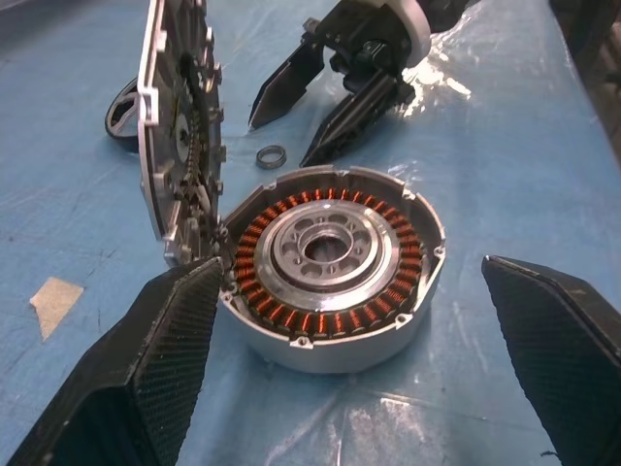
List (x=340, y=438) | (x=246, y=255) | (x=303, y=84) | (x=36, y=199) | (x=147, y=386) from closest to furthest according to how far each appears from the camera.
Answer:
(x=147, y=386) < (x=340, y=438) < (x=246, y=255) < (x=36, y=199) < (x=303, y=84)

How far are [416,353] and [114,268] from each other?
154mm

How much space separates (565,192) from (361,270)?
0.469 ft

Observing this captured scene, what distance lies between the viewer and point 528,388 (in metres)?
0.081

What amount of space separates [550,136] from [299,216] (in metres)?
0.187

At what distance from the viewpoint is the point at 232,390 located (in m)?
0.150

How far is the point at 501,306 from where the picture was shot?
9.3 cm

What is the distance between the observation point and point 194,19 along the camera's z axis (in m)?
0.121

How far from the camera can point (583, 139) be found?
24.1 cm

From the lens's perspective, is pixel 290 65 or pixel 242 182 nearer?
pixel 242 182

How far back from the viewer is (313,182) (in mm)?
183

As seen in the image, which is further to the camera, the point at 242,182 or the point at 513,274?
the point at 242,182

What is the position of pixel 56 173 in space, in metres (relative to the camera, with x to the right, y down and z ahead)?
(-0.176, -0.043, 0.260)

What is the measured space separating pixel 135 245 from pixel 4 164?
6.11 inches

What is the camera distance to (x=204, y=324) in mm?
88

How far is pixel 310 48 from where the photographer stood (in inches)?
10.25

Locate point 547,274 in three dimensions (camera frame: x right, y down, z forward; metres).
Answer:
(0.049, 0.008, 0.079)

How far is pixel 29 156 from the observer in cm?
27.8

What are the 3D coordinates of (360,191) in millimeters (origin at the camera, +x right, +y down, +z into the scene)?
(23, -21, 182)

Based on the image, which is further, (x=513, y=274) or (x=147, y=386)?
(x=513, y=274)

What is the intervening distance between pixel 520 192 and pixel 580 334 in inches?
6.61

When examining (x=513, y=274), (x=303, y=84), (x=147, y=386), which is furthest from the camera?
(x=303, y=84)

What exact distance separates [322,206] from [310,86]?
0.178 meters
